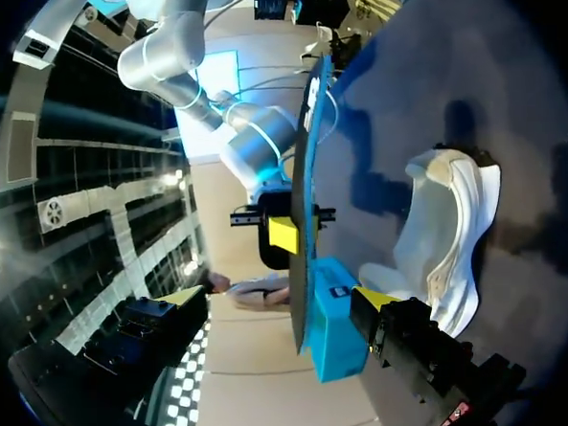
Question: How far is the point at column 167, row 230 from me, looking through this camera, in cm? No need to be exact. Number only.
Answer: 596

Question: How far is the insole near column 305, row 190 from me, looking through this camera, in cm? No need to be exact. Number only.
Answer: 13

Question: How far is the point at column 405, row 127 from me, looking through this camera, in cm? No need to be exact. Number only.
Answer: 30

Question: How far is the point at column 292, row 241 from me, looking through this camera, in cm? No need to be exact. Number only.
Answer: 16

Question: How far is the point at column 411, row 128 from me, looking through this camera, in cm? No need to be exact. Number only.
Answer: 28

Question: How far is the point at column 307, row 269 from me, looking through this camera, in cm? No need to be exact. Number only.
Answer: 12

